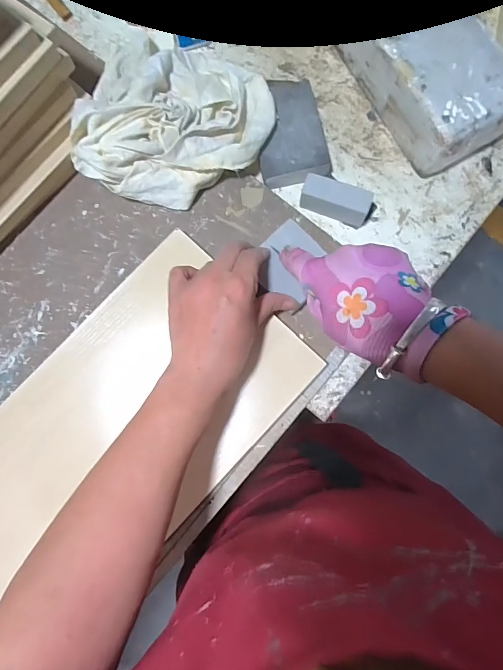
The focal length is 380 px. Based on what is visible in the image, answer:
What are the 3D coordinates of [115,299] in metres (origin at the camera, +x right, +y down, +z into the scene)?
(-0.132, -0.035, 0.373)

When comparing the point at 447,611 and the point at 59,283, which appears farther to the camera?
the point at 59,283

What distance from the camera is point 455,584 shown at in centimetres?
17.1

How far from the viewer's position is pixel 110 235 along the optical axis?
1.301 feet

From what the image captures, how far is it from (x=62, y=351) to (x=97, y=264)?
0.096 meters

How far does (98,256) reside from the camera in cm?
39.5

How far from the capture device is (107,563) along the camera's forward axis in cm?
22.1

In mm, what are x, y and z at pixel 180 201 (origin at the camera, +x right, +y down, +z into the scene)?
(-71, -135, 386)

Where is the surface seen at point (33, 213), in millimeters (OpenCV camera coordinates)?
(-224, -125, 394)

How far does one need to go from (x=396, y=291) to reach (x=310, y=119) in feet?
0.807

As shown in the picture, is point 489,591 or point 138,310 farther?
point 138,310

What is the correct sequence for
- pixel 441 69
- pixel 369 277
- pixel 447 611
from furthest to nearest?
pixel 441 69, pixel 369 277, pixel 447 611

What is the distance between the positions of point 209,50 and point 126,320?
329 mm

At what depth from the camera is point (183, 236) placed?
380 mm

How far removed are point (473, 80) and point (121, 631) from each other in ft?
1.701

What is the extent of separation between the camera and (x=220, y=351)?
29.9 centimetres

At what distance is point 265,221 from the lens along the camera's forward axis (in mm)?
397

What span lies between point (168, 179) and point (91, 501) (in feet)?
0.943

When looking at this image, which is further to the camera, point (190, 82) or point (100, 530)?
point (190, 82)

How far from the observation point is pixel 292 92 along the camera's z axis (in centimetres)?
41.0

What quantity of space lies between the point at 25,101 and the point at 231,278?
23.4cm

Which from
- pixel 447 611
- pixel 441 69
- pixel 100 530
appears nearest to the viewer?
pixel 447 611

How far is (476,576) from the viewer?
0.568ft
